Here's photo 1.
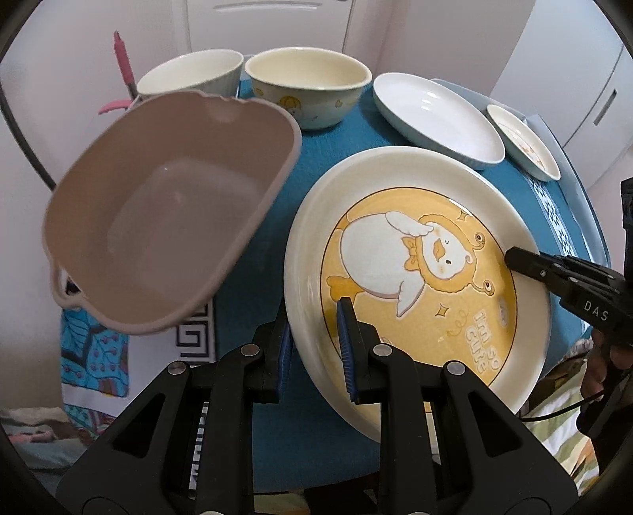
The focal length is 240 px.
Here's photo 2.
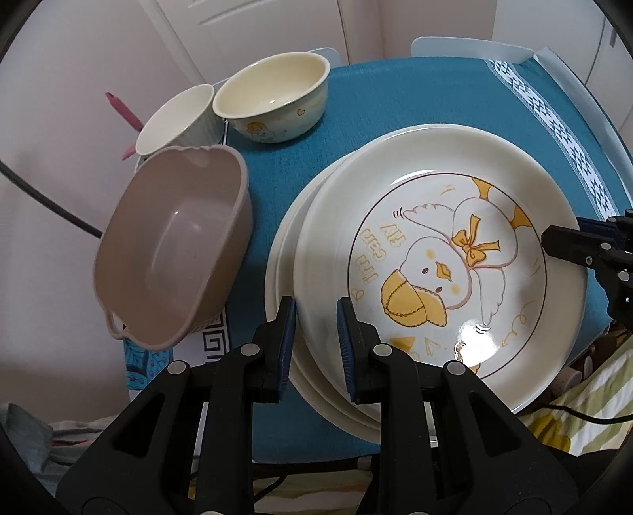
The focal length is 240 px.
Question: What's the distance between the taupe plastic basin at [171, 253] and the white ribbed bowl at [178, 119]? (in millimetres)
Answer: Around 168 mm.

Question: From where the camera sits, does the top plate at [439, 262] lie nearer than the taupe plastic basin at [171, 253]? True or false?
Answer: True.

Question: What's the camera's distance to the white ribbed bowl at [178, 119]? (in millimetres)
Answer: Around 233 mm.

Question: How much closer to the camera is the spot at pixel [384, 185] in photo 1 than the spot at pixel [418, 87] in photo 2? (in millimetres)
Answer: 58 mm.

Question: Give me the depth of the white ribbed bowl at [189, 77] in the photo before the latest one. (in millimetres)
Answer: Around 194 mm.

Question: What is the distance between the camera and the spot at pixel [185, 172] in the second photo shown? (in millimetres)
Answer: Around 198 mm.

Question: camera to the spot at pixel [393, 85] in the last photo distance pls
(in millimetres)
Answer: Around 234 mm.

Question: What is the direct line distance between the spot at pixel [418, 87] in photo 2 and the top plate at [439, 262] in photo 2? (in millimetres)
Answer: Around 220 mm.

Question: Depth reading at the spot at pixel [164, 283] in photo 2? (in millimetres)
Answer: Around 204 mm.

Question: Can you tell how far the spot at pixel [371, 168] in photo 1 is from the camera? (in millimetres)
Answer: Around 159 mm.

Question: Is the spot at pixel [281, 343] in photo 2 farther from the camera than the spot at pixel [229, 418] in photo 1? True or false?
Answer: True.

